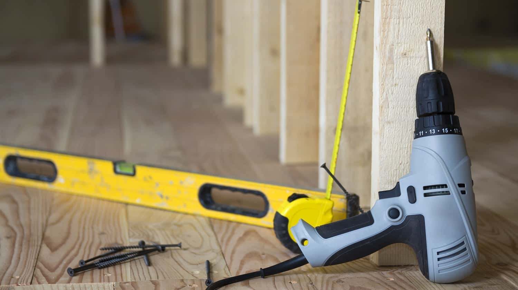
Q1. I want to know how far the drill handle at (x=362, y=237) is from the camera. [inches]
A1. Around 37.8 in.

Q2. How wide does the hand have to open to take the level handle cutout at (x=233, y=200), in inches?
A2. Around 1.4 in.

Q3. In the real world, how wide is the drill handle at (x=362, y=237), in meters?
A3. Around 0.046 m.

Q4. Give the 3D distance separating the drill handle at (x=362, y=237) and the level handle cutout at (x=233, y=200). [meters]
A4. Around 0.334 m.

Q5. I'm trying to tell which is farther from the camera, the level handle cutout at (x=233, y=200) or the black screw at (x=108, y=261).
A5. The level handle cutout.

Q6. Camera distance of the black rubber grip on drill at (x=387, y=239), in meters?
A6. Around 0.961 m.

